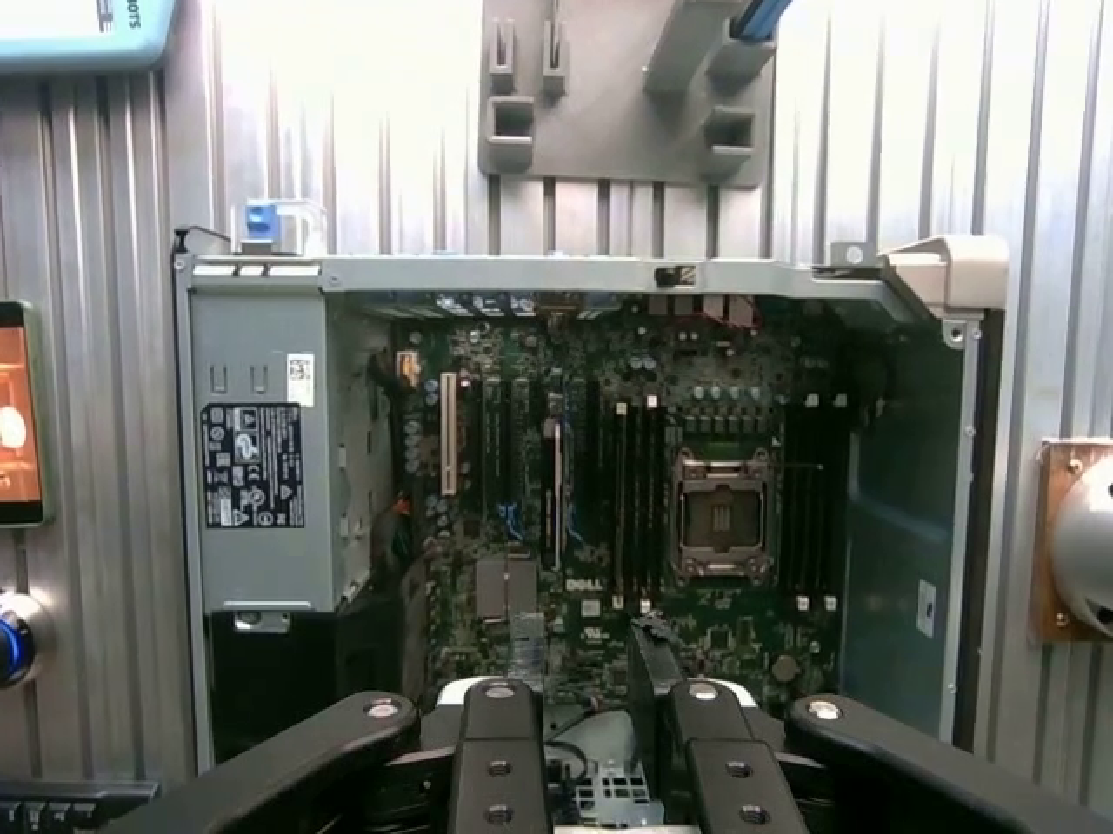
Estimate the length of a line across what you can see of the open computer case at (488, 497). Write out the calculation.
Actual size ≈ 40.2 cm
Edges: (187, 507), (974, 481)
Size in pixels = √((974 − 187)² + (507 − 481)²) = 787 px
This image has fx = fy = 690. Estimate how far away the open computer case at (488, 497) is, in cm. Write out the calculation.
Distance = focal length × actual size ÷ size in pixels = 690 × 40.2 ÷ 787 = 35.2 cm
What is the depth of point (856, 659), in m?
0.49
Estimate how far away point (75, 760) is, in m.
0.54
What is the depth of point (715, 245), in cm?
50.3
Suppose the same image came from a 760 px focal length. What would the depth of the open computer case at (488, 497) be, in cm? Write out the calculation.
Distance = focal length × actual size ÷ size in pixels = 760 × 40.2 ÷ 787 = 38.8 cm
